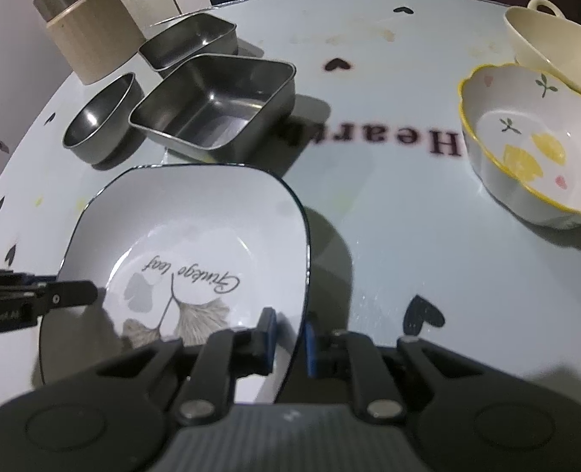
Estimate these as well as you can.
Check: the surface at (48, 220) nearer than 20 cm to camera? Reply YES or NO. NO
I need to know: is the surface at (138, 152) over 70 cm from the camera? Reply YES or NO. NO
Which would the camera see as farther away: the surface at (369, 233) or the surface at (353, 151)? surface at (353, 151)
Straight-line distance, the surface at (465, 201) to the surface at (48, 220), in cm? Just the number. 43
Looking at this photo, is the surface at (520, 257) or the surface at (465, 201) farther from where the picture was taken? surface at (465, 201)
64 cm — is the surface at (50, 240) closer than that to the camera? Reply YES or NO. YES
